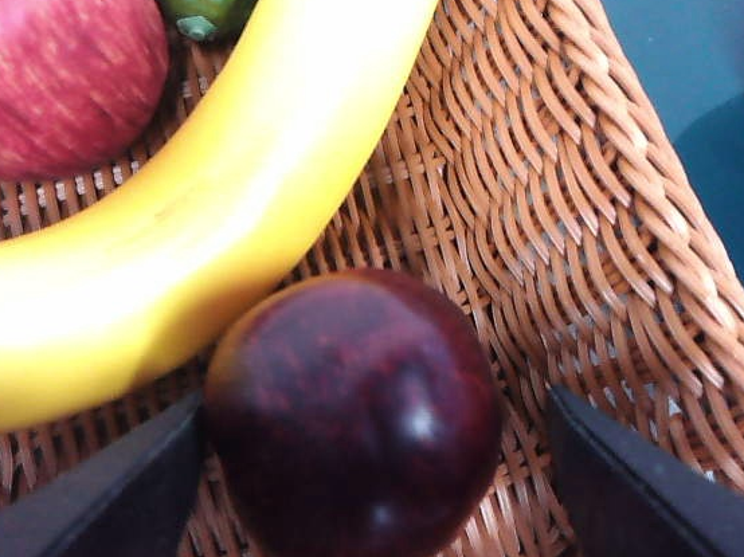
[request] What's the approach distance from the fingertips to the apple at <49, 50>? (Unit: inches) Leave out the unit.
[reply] 1.1
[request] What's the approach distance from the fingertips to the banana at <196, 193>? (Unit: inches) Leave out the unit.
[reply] 0.9
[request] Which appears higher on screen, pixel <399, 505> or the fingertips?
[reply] the fingertips
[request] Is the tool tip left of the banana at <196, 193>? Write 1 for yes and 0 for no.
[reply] 0
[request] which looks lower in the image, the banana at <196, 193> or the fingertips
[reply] the fingertips
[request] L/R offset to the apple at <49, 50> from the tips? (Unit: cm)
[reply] left: 6.8
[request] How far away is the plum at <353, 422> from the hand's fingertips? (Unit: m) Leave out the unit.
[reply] 0.026
